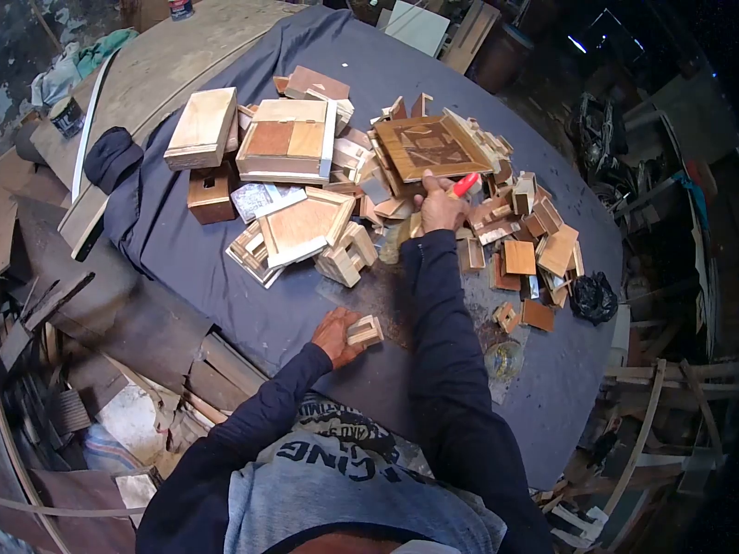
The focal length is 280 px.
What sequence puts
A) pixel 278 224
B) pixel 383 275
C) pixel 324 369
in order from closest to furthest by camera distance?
pixel 324 369 < pixel 278 224 < pixel 383 275

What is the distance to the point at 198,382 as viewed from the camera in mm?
961

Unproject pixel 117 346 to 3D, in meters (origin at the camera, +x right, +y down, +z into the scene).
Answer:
(-0.920, 0.262, 0.715)

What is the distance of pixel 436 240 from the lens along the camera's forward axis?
1.212 feet

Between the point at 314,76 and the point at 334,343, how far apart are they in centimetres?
67.9

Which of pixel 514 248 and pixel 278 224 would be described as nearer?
pixel 278 224

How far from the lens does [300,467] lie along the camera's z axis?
9.06 inches

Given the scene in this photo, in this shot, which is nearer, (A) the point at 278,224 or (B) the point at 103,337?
(A) the point at 278,224

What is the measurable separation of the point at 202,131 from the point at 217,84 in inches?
13.72

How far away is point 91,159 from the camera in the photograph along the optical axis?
40.5 centimetres

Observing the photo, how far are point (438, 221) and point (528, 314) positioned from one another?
1.656ft

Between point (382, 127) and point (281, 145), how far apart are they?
194 mm

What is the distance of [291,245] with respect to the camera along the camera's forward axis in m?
0.469

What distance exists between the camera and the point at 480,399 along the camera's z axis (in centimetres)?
30.0

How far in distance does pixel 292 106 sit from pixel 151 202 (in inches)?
15.34

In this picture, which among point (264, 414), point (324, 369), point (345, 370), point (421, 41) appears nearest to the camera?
point (264, 414)

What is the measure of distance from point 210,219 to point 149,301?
0.618 meters

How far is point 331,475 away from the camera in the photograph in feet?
0.730

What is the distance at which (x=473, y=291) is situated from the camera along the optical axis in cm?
68.0

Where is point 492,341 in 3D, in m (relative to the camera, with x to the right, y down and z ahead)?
(0.319, 0.160, 0.665)

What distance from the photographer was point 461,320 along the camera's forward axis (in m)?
0.351

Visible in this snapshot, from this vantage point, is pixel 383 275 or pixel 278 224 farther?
pixel 383 275

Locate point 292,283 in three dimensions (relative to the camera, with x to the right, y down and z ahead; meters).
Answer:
(-0.155, 0.013, 0.558)
